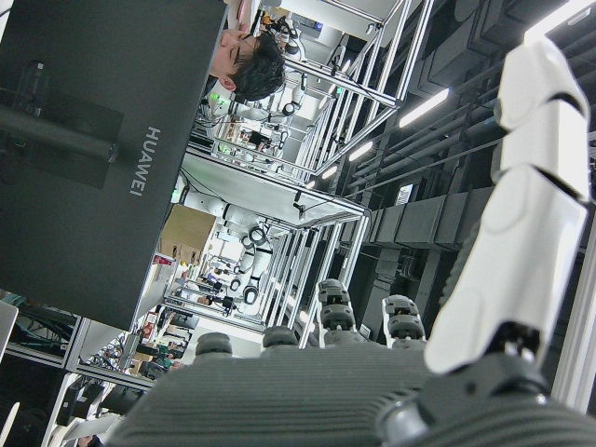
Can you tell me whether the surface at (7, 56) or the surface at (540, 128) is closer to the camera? surface at (540, 128)
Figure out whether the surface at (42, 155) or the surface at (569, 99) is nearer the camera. surface at (569, 99)
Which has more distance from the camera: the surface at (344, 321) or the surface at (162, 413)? surface at (344, 321)
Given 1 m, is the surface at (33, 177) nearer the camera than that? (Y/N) Y.
